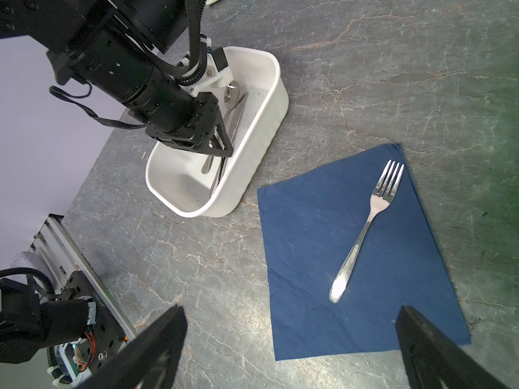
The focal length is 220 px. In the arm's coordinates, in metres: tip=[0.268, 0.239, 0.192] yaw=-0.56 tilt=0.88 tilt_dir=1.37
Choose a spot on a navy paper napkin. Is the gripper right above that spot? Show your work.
Navy paper napkin: pixel (312, 275)
Where the gripper would land: (349, 292)
Error right in the picture ≈ -0.042 m
Error up in the picture ≈ 0.016 m
Picture right, in the arm's axes = (cos(yaw), sin(yaw)) = (cos(-0.56), sin(-0.56)) = (0.847, -0.531)
Picture up, in the arm's axes = (-sin(yaw), cos(yaw)) = (0.531, 0.847)
Move = error right · picture right + error up · picture up = -0.042 · (0.847, -0.531) + 0.016 · (0.531, 0.847) = (-0.027, 0.036) m
New position = tip + move = (0.268, 0.239) + (-0.027, 0.036) = (0.241, 0.275) m
Distance to move = √((-0.027)² + 0.036²) = 0.045 m
Lined up (within 0.02 m)? 0.045 ≥ 0.02, so no
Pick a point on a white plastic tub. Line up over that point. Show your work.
White plastic tub: pixel (268, 131)
Where the gripper would land: (349, 292)
Error right in the picture ≈ -0.095 m
Error up in the picture ≈ 0.202 m
Picture right, in the arm's axes = (cos(yaw), sin(yaw)) = (cos(-0.56), sin(-0.56)) = (0.847, -0.531)
Picture up, in the arm's axes = (-sin(yaw), cos(yaw)) = (0.531, 0.847)
Move = error right · picture right + error up · picture up = -0.095 · (0.847, -0.531) + 0.202 · (0.531, 0.847) = (0.027, 0.222) m
New position = tip + move = (0.268, 0.239) + (0.027, 0.222) = (0.295, 0.461) m
Distance to move = √(0.027² + 0.222²) = 0.224 m
Lined up to begin with (within 0.02 m)? 0.224 ≥ 0.02, so no
